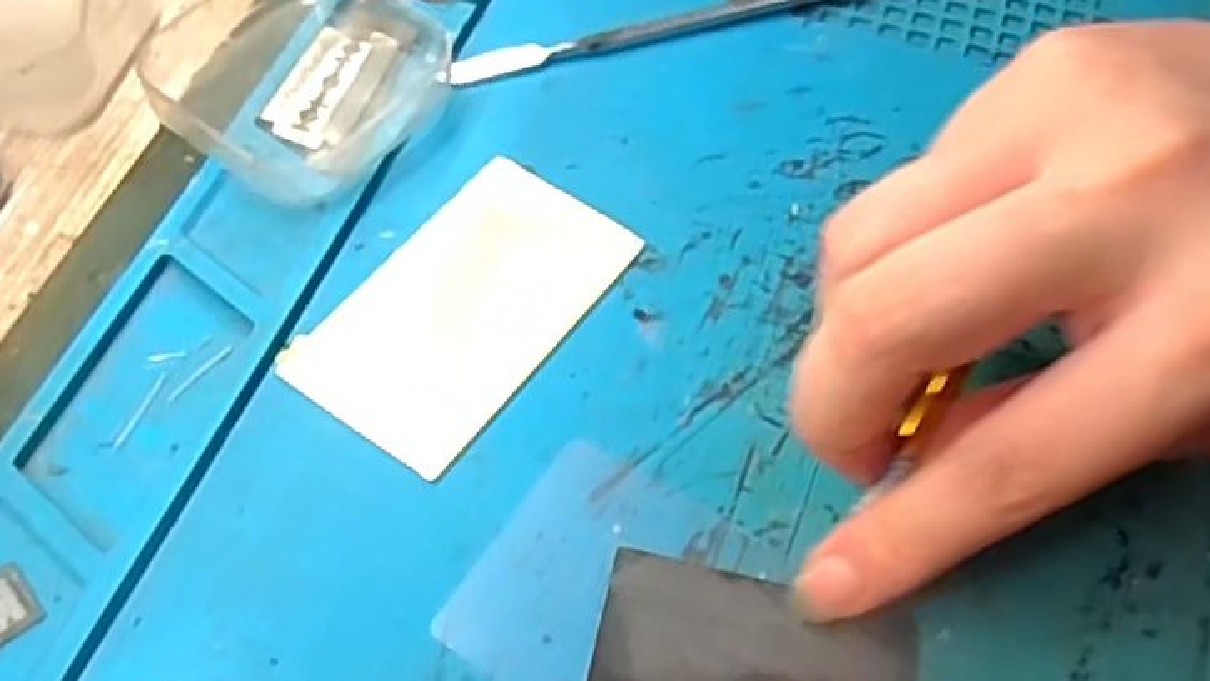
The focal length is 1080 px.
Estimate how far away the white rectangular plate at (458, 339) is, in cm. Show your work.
Endpoints: (562, 192), (348, 429)
Physical span ≈ 7.3 cm
Span in pixels = √((562 − 348)² + (429 − 192)²) = 319 px
Depth = focal length × physical span ÷ span in pixels = 1080 × 7.3 ÷ 319 = 24.7 cm
